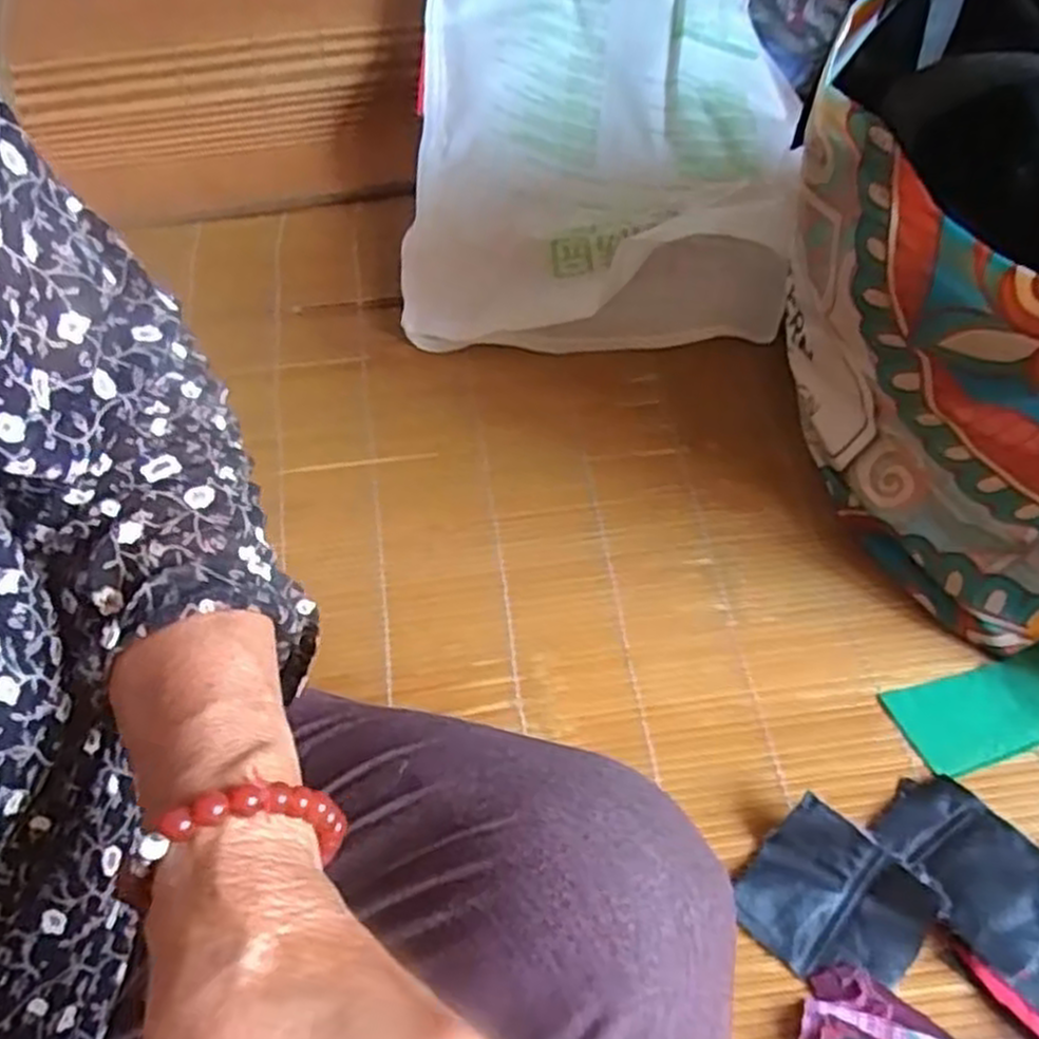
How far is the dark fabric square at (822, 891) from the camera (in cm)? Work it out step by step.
Edge pixels: (760, 844), (909, 968)
True span ≈ 8.9 cm
Span in the image = sqrt((909 - 760)^2 + (968 - 844)^2) = 194 px
Focal length ≈ 820 px
Distance = focal length * true span / span in the image = 820 * 8.9 / 194 = 37.6 cm
